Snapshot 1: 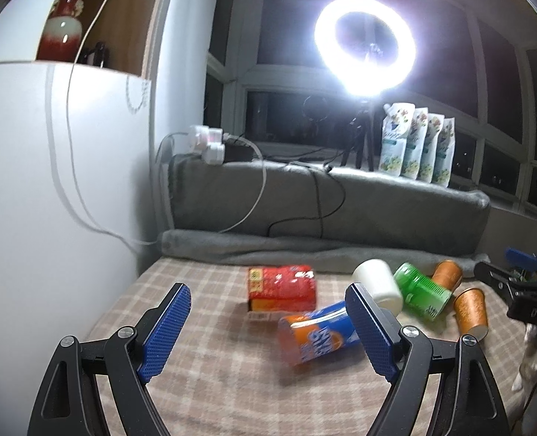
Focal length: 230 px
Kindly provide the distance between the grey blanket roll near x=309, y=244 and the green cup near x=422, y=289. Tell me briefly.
Somewhere around 24.3 centimetres.
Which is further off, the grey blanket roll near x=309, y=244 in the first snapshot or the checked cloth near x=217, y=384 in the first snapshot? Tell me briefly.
The more distant is the grey blanket roll.
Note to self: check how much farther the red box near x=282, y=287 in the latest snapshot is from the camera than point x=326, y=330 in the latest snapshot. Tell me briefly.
by 5.1 centimetres
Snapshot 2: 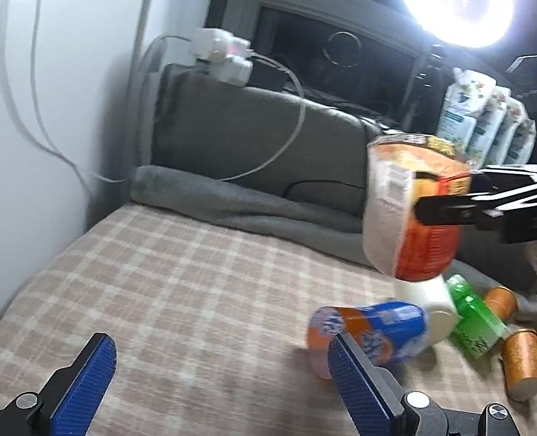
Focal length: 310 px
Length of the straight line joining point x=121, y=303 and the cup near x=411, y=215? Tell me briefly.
My estimate is 25.5 centimetres.
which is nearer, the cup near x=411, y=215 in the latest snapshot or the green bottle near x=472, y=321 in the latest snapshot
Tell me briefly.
The cup, it seems.
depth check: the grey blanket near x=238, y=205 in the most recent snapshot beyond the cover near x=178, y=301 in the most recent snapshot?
Yes
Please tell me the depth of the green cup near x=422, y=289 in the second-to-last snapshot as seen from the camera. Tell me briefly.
Its depth is about 30.7 centimetres.
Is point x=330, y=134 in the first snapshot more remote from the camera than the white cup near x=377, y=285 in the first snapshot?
Yes
